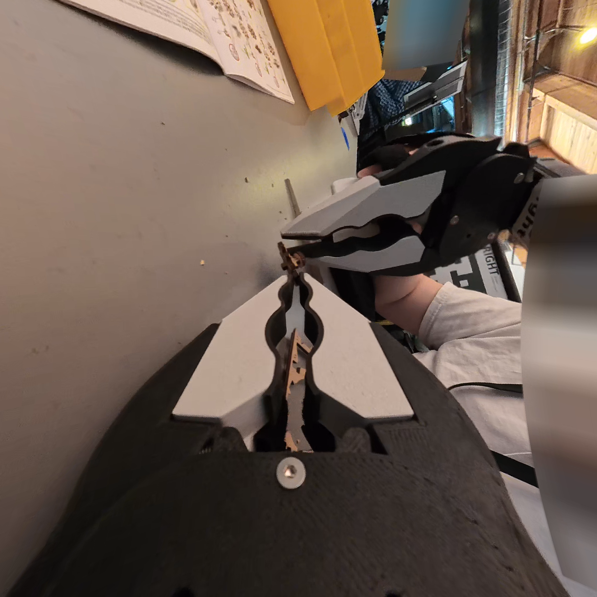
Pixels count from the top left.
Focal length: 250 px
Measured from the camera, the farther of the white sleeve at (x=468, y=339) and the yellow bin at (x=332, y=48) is the white sleeve.
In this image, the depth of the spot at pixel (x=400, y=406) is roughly 7 cm.
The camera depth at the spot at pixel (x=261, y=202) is 19 cm.
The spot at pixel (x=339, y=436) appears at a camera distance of 7 cm.
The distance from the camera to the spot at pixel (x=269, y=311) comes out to 10 cm.
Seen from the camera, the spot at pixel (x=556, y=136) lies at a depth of 461 cm.
